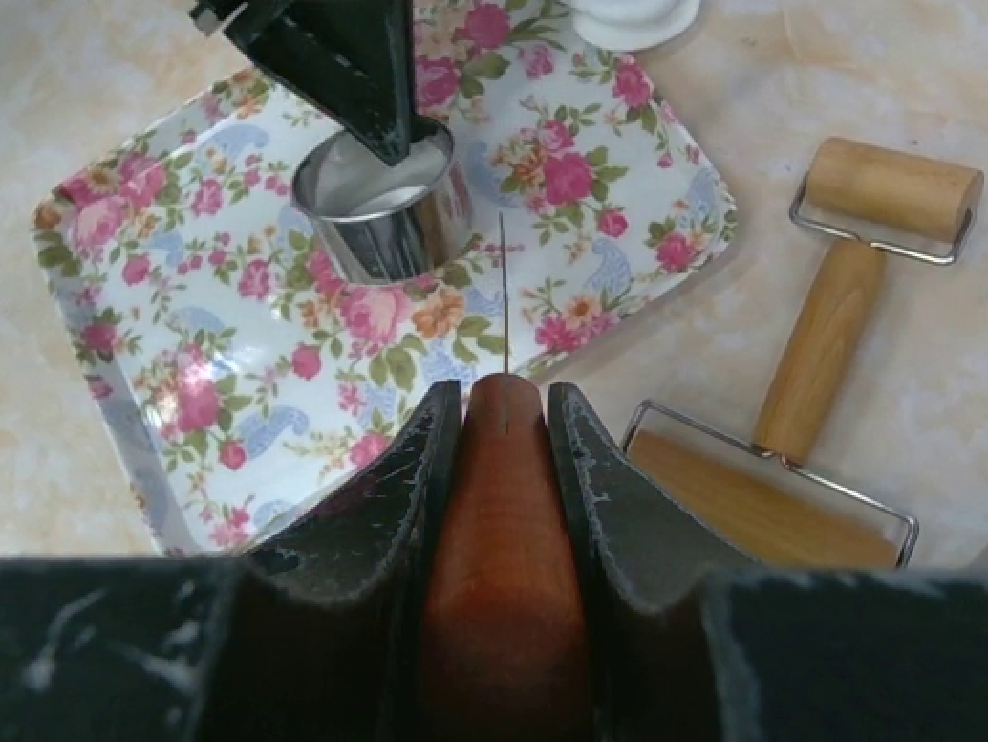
The range from the camera to the brown wooden handle @ (x=839, y=301) is 13 inches.
The brown wooden handle @ (x=839, y=301) is roughly 1 inch across.
The photo places the floral tray @ (x=260, y=368) at a depth of 15 inches.
At its longest, the brown wooden handle @ (x=839, y=301) measures roughly 4 inches.
